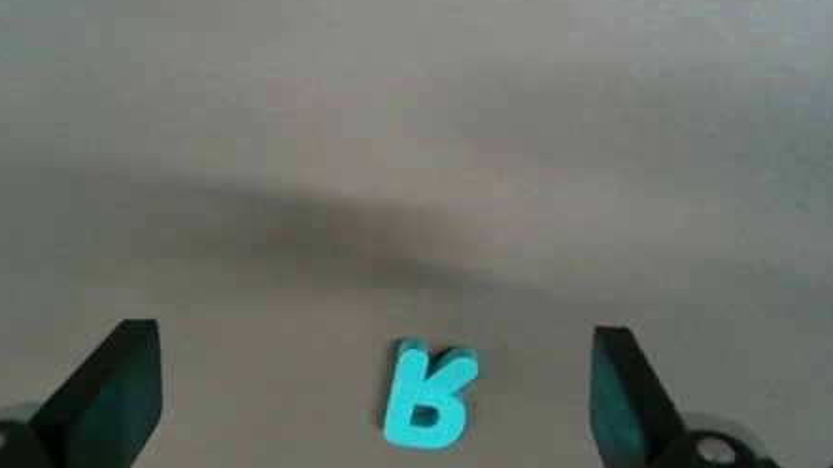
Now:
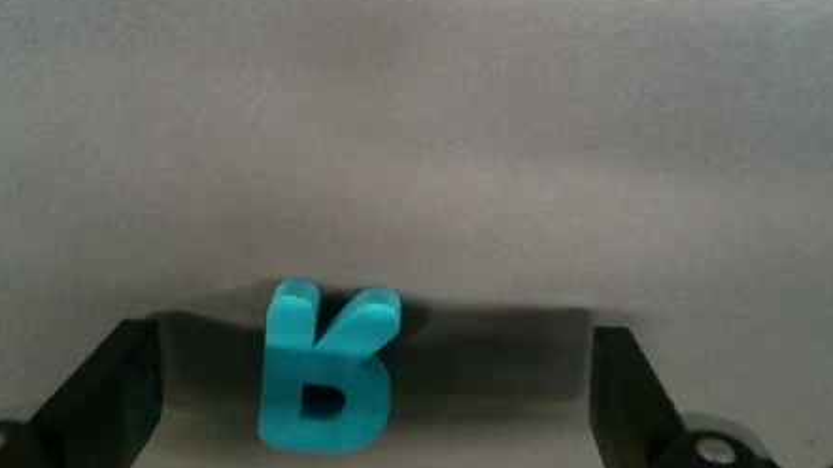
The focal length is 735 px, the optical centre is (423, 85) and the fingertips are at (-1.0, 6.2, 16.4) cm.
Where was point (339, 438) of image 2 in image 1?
[432, 437]
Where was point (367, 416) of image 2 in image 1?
[453, 425]
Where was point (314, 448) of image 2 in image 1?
[416, 442]
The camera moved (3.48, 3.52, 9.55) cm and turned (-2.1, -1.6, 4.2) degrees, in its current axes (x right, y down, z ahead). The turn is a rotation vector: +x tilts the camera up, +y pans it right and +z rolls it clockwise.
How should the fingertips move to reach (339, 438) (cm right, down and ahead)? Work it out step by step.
In image 1: (432, 437)
Lens distortion: small
Corrected for the turn = (432, 437) rotated by (2.1, 1.6, -4.2) degrees = (477, 403)
Parallax in x = 477 - 339 = 138 px
Pixels from centre = 477 - 423 = 54 px
Depth = (focal length * move right - pixels from centre * move ahead) / parallax = (735 * 3.48 - 54 * 9.55) / 138 = (2557.8 - 515.7) / 138 = 2042.1 / 138 = 14.8 cm
Right of the camera = (x - centre x) * depth / focal length = (339 - 423) * 14.8 / 735 = -1.7 cm
Down from the camera = (y - centre y) * depth / focal length = (438 - 85) * 14.8 / 735 = 7.1 cm
Offset = (right, down, depth) - fingertips = (-1.7, 7.1, 14.8) - (-1.0, 6.2, 16.4) = (-0.7, 0.9, -1.6) cm
Between the fingers? yes
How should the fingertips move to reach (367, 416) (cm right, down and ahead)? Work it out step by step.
In image 1: (453, 425)
Lens distortion: small
Corrected for the turn = (453, 425) rotated by (2.1, 1.6, -4.2) degrees = (496, 390)
Parallax in x = 496 - 367 = 129 px
Pixels from centre = 496 - 423 = 73 px
Depth = (focal length * move right - pixels from centre * move ahead) / parallax = (735 * 3.48 - 73 * 9.55) / 129 = (2557.8 - 697.15) / 129 = 1860.65 / 129 = 14.4 cm
Right of the camera = (x - centre x) * depth / focal length = (367 - 423) * 14.4 / 735 = -1.1 cm
Down from the camera = (y - centre y) * depth / focal length = (416 - 85) * 14.4 / 735 = 6.5 cm
Offset = (right, down, depth) - fingertips = (-1.1, 6.5, 14.4) - (-1.0, 6.2, 16.4) = (-0.1, 0.3, -2.0) cm
Between the fingers? yes
